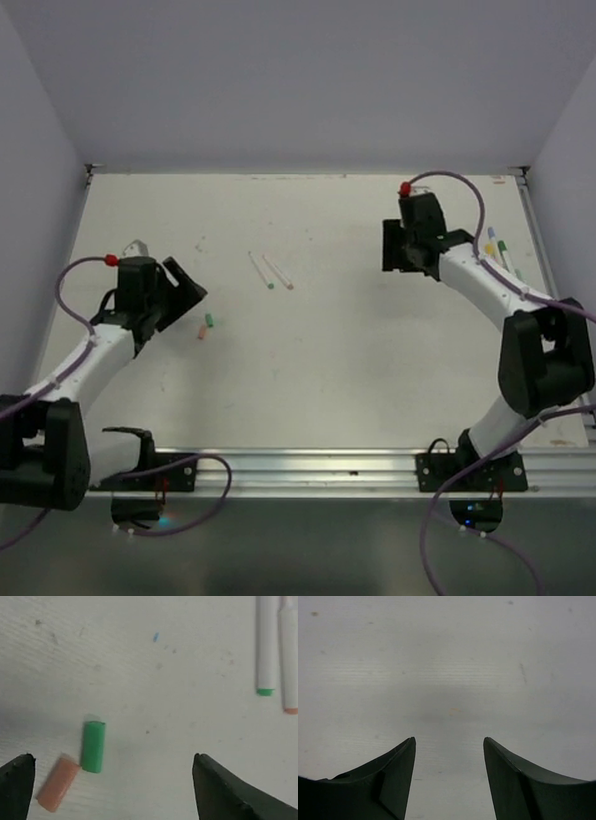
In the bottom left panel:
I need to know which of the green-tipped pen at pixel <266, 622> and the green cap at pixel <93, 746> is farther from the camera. My answer is the green-tipped pen.
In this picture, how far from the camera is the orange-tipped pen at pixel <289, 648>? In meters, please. Roughly 0.29 meters.
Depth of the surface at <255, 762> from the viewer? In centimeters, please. 31 centimeters or so.
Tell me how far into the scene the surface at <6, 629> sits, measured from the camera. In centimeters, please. Roughly 18 centimeters from the viewpoint.
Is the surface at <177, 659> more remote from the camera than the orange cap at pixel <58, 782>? Yes.
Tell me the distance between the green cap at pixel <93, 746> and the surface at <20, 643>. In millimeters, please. About 72 millimeters apart.
